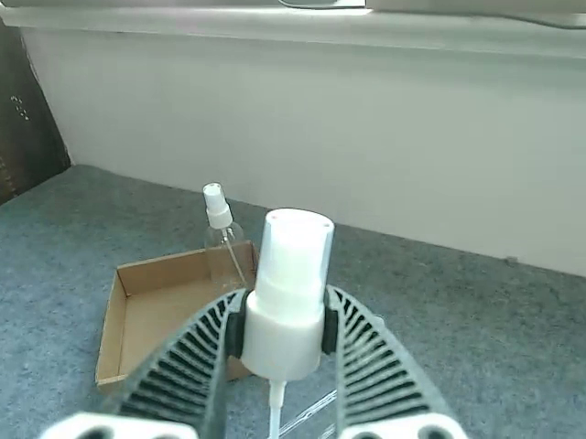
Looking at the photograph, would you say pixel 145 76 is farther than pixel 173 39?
Yes

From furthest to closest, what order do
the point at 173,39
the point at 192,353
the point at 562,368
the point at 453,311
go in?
1. the point at 173,39
2. the point at 453,311
3. the point at 562,368
4. the point at 192,353

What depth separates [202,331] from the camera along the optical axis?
10.3 centimetres

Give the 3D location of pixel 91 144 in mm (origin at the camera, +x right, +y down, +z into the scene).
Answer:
(-366, -130, 715)

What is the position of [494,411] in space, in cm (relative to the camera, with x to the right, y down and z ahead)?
(15.9, 15.9, 34.3)

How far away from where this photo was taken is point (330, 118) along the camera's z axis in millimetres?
490

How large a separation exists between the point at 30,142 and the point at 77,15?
27.4 centimetres

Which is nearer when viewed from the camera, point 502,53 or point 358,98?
point 502,53

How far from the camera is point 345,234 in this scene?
1.799ft

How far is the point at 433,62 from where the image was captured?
0.407m

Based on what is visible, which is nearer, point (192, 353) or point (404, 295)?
point (192, 353)

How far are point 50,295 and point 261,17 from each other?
0.392 meters

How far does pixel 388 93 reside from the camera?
0.444 meters

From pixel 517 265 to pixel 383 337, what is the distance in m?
0.448

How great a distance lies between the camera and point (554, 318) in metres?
0.417

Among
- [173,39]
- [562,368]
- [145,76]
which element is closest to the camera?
[562,368]

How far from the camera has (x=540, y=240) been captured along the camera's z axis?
0.464 metres

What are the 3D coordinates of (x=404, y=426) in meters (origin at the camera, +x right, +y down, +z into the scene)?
(0.018, 0.036, 0.072)

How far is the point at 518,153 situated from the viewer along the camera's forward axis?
42.1cm

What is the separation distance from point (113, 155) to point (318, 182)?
0.379 metres

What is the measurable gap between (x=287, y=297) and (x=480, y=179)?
40.1cm

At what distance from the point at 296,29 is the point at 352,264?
0.268m

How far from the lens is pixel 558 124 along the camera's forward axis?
39.1 centimetres
